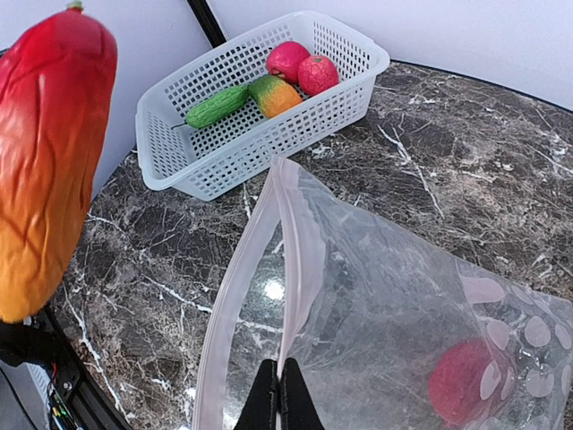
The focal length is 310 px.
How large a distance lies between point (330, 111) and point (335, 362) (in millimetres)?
289

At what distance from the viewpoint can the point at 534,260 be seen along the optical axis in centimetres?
25.8

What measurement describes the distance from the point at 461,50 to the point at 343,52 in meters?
0.212

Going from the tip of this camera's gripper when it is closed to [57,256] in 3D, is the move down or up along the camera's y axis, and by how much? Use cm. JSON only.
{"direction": "up", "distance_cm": 3.8}

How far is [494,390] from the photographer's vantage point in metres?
0.199

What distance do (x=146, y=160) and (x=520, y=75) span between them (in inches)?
23.50

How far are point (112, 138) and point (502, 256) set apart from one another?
0.724 meters

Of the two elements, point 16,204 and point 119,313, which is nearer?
point 16,204

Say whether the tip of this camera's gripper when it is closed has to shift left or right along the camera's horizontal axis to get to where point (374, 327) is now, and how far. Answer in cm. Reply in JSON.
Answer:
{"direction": "right", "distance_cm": 9.0}

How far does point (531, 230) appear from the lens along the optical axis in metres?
0.274

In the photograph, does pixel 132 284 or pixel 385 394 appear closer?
pixel 385 394

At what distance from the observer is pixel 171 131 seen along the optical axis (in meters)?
0.473

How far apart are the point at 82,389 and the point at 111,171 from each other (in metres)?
0.461

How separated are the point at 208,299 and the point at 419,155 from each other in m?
0.329

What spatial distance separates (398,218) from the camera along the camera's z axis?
339mm

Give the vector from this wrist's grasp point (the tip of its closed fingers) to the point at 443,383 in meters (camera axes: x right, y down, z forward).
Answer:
(0.148, 0.098, 0.125)

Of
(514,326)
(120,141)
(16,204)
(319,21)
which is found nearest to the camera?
(16,204)

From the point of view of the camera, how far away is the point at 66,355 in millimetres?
372

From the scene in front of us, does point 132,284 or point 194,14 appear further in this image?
point 194,14

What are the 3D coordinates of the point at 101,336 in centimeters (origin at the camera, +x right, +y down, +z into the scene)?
(-26.4, 18.1, 38.3)

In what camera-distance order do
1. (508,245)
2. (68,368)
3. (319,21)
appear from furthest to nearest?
1. (319,21)
2. (68,368)
3. (508,245)

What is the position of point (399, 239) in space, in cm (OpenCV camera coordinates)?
(13.0, 2.6, 31.0)

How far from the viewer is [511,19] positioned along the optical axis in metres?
0.300

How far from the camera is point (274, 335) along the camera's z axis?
316 mm

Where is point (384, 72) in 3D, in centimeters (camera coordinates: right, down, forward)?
(18.5, -24.8, 47.1)

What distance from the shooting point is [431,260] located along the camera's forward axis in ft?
0.925

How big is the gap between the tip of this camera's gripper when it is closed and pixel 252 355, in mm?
240
